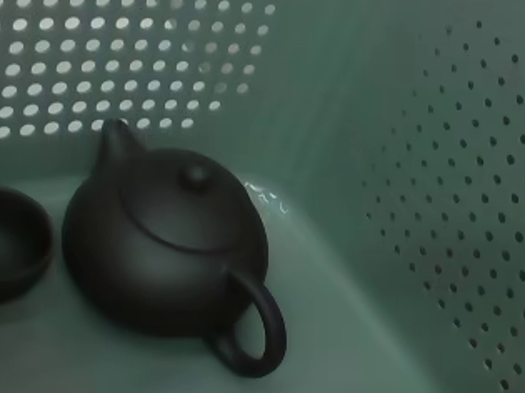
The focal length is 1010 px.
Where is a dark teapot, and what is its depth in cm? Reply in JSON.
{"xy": [164, 235], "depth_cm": 36.7}
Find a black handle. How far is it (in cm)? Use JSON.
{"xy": [249, 365], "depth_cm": 38.0}
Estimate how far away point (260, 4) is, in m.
0.405
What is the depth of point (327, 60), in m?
0.418
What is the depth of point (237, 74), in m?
0.431
